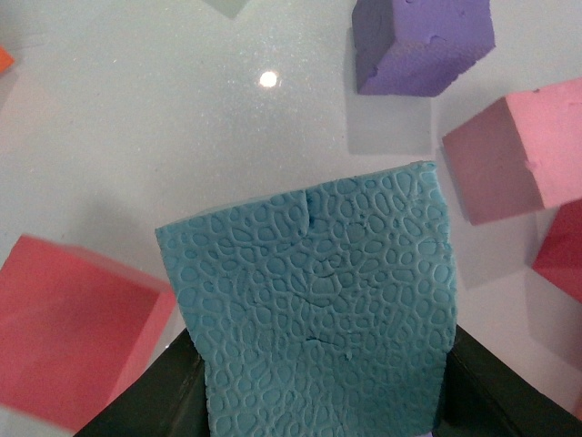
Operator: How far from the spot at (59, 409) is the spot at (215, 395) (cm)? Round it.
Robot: 10 centimeters
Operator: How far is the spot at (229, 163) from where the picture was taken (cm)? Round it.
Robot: 22 centimeters
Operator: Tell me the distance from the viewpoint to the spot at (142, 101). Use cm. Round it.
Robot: 22 centimeters
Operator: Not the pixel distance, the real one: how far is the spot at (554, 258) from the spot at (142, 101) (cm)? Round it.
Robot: 27 centimeters
